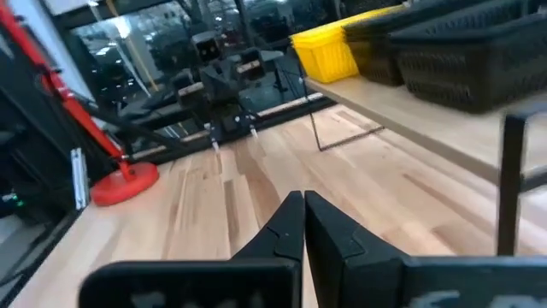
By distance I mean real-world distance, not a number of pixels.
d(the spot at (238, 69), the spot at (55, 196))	60.6 centimetres.
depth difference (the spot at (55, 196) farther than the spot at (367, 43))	40.4 centimetres.
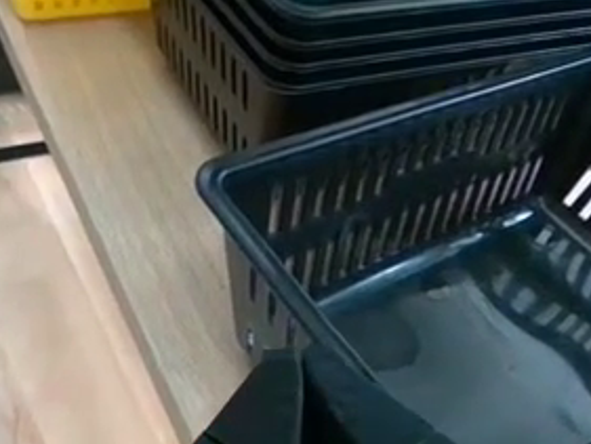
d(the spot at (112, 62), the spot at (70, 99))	2.9 centimetres.
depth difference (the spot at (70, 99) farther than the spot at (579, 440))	4.1 centimetres.
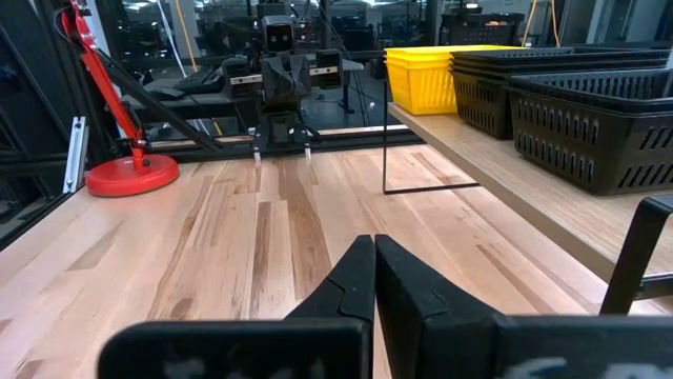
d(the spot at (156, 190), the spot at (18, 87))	33.3 centimetres.
